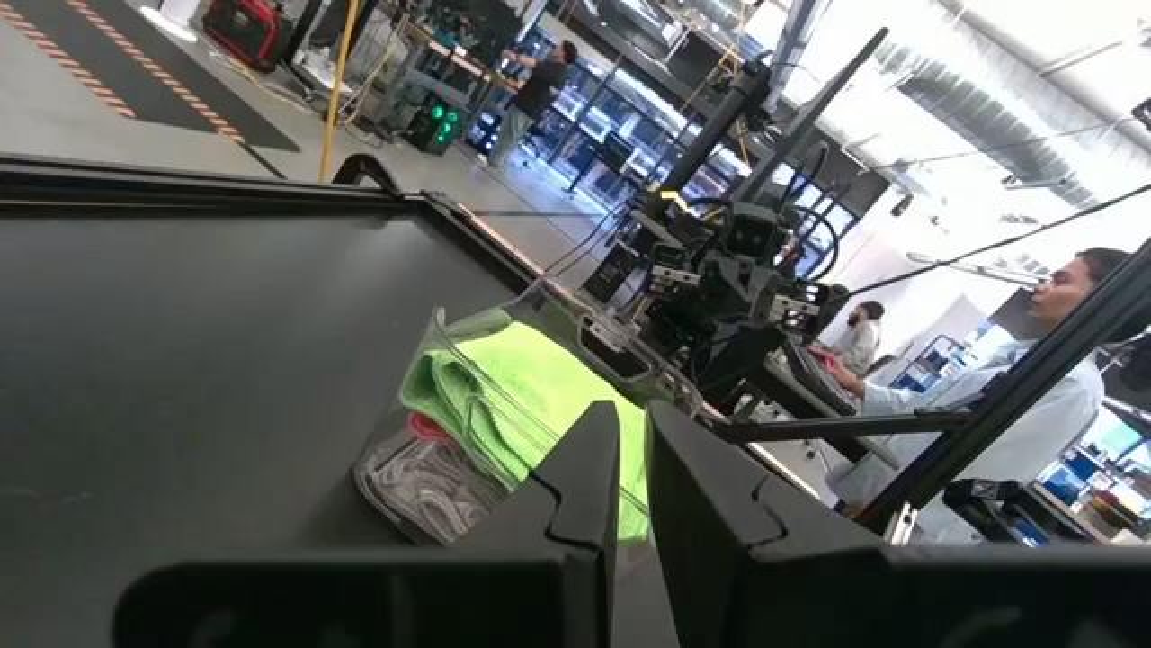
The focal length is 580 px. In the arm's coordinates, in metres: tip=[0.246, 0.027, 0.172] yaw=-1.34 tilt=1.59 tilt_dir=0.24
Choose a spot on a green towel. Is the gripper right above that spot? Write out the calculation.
Green towel: at (536, 371)
Going straight down, the gripper lands: below the picture
Error right in the picture ~ 0.016 m
Error up in the picture ~ 0.204 m
Picture right, in the arm's axes = (cos(yaw), sin(yaw)) = (cos(-1.34), sin(-1.34)) = (0.229, -0.973)
Picture up, in the arm's axes = (-sin(yaw), cos(yaw)) = (0.973, 0.229)
Move = error right * picture right + error up * picture up = 0.016 * (0.229, -0.973) + 0.204 * (0.973, 0.229) = (0.202, 0.031) m
New position = tip + move = (0.246, 0.027) + (0.202, 0.031) = (0.448, 0.058) m
Distance to move = sqrt(0.202**2 + 0.031**2) = 0.204 m
Lined up (within 0.02 m)? 0.204 >= 0.02, so no
